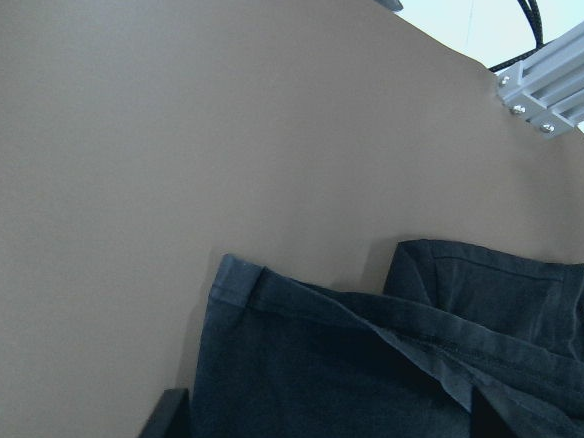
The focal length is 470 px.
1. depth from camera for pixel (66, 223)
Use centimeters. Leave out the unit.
21.6
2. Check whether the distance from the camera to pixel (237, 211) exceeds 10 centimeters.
yes
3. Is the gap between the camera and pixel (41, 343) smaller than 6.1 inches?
no
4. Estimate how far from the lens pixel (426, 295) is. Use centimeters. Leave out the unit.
29.0
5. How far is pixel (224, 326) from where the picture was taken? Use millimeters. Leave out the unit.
231
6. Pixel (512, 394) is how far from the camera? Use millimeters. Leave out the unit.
289
